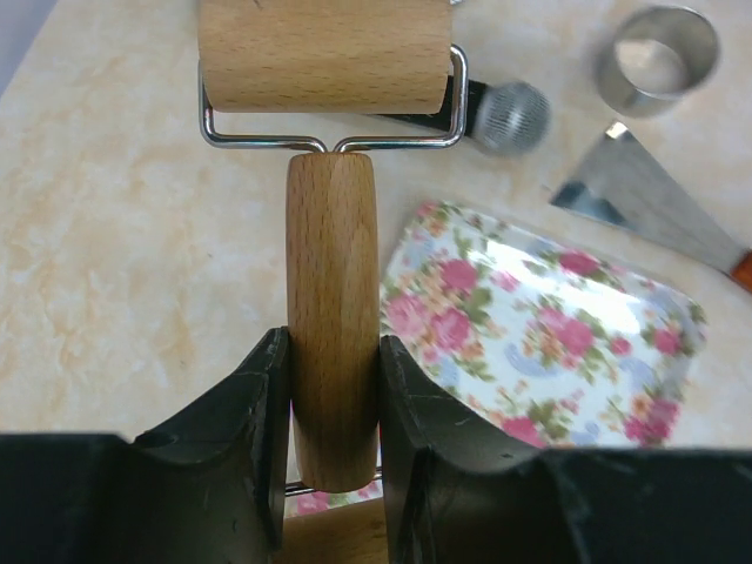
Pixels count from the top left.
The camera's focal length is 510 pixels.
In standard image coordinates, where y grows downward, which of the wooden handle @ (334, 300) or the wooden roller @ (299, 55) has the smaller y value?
the wooden roller
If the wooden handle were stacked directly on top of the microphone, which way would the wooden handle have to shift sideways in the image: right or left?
right
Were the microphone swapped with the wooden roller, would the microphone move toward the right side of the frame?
no
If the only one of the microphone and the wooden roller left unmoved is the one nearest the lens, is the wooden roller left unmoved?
yes
